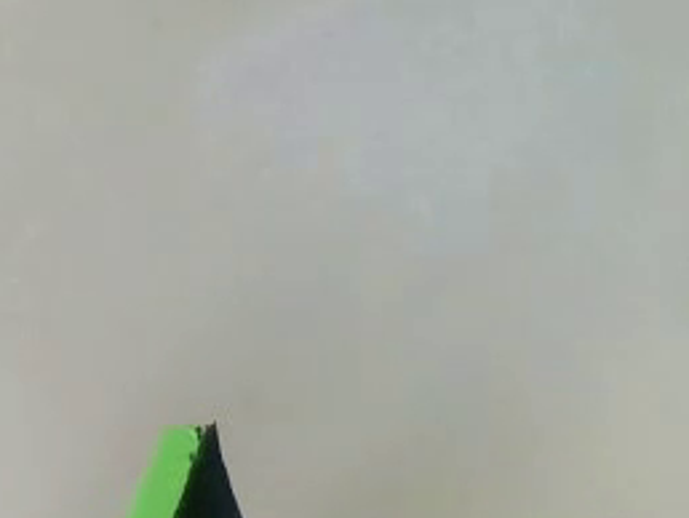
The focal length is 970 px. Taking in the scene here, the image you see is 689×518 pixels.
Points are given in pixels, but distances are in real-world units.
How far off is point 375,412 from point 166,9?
0.602 feet

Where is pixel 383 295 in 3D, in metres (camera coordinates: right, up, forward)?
(0.015, -0.015, 0.389)

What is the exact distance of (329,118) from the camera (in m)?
0.39

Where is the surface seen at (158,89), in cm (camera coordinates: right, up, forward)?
(-7.6, 6.7, 38.3)

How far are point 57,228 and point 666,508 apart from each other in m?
0.28

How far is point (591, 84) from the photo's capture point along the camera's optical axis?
394 millimetres

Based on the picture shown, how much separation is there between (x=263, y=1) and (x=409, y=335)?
14.8cm

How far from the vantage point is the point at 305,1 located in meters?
0.39

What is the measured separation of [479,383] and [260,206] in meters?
0.11

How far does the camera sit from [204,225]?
384 mm

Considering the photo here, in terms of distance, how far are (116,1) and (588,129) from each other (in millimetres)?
204

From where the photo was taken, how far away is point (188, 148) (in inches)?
15.11

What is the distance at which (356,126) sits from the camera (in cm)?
38.8

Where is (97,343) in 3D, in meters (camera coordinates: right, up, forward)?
(-0.100, -0.034, 0.381)

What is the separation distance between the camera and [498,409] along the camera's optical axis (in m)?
0.39

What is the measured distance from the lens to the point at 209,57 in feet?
1.26

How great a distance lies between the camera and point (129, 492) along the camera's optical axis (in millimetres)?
382

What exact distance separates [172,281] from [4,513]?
122mm
